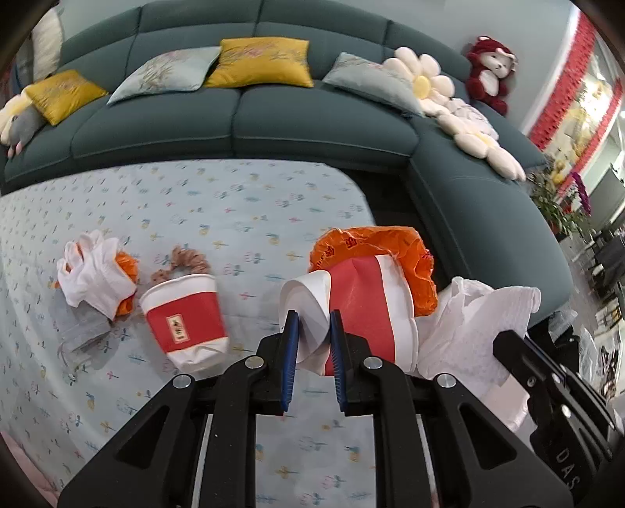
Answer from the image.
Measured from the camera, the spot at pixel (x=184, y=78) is 61.6cm away.
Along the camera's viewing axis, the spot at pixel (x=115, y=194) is 30.3cm out.
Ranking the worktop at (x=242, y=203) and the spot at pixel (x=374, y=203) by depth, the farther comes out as the spot at pixel (x=374, y=203).
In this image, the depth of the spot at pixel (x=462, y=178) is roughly 66.6cm.
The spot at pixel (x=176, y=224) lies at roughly 29.6cm from the camera.
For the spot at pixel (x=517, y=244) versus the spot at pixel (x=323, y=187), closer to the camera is the spot at pixel (x=323, y=187).
